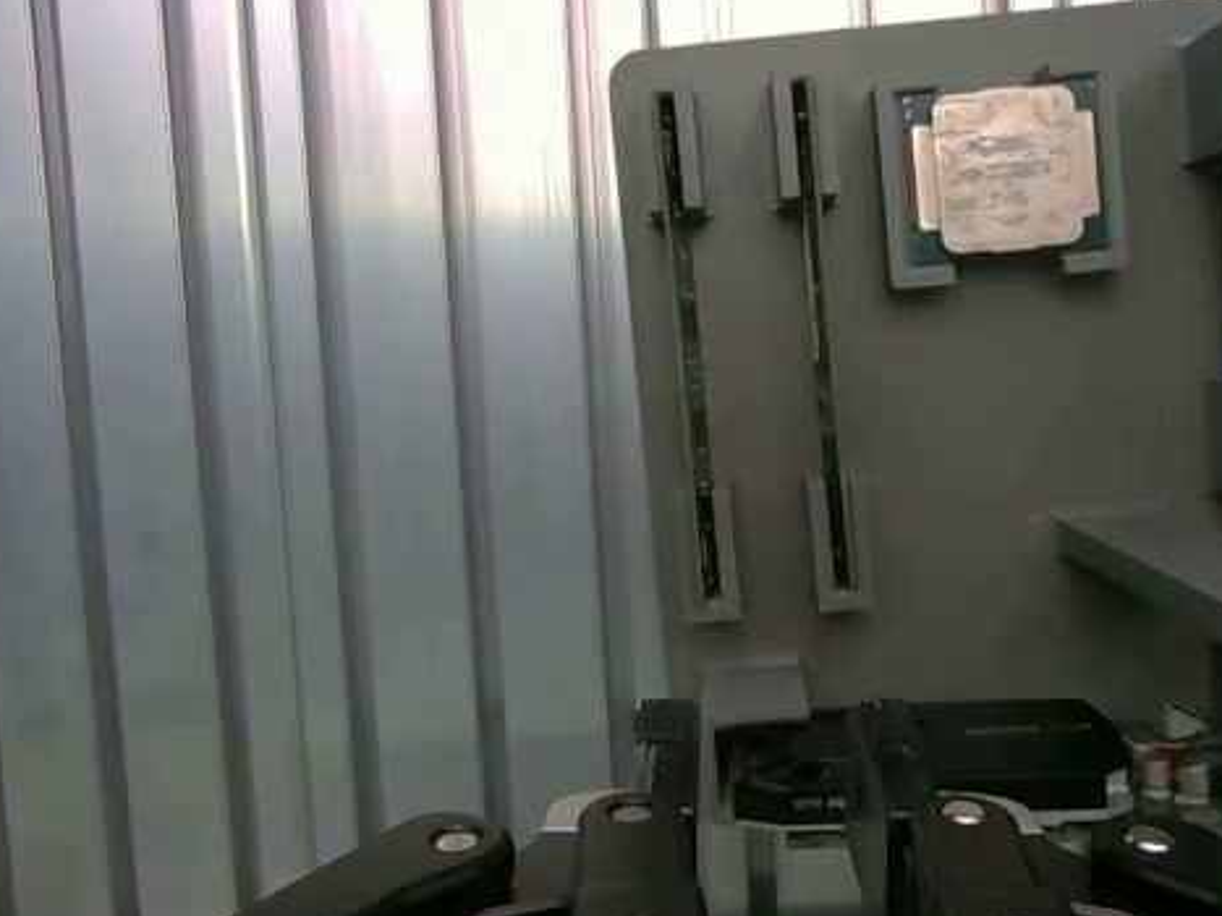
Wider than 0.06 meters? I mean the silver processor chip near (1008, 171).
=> no
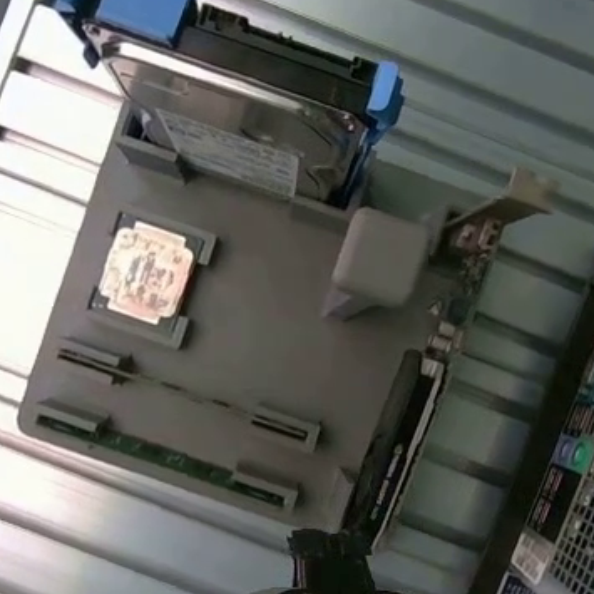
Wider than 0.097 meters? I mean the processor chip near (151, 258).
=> no
